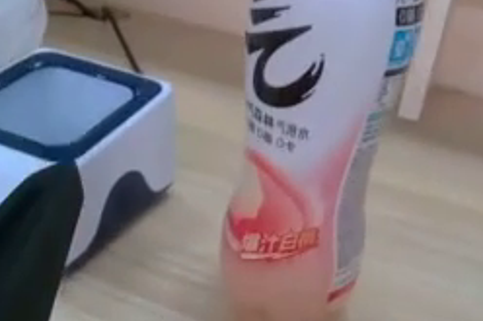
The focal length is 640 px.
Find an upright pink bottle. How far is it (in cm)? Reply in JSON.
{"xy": [318, 146], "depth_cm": 24.5}
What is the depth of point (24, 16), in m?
0.472
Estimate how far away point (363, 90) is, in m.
0.232
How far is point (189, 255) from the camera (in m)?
0.349
